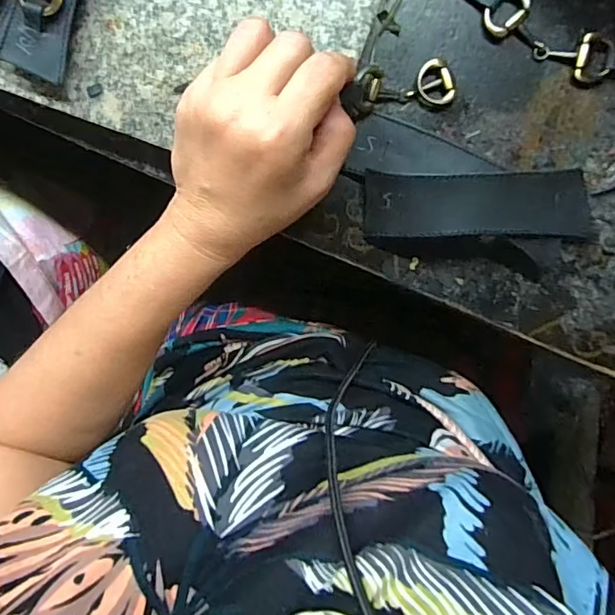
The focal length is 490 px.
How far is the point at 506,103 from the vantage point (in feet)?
0.936

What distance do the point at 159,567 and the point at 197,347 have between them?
0.643ft

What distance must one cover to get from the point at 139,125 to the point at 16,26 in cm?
8.6

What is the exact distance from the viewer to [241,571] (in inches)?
8.95

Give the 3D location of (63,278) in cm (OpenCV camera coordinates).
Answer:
(-22.1, -2.7, 40.6)

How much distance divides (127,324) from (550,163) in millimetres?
260

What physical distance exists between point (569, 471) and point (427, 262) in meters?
0.681

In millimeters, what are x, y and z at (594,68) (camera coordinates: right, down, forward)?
(152, -132, 278)

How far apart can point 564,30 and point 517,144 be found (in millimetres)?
65

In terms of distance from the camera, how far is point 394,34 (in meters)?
0.273

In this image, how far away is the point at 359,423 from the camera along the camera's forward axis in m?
0.344

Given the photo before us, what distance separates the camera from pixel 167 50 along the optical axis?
250mm

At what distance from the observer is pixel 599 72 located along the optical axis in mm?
279

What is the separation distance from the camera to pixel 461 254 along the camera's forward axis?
1.007ft

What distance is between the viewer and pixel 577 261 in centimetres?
31.0

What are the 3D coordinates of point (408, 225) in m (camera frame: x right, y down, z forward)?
(0.054, -0.049, 0.285)

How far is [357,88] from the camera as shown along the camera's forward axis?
0.263 m

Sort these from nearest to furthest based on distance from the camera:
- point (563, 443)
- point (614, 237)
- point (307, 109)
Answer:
point (307, 109)
point (614, 237)
point (563, 443)

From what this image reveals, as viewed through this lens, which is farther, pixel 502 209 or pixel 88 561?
pixel 502 209

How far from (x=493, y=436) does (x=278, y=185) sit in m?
0.261

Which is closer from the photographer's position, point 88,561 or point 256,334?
point 88,561

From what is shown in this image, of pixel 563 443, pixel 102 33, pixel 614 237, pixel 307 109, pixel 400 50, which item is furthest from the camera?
pixel 563 443

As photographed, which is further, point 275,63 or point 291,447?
point 291,447
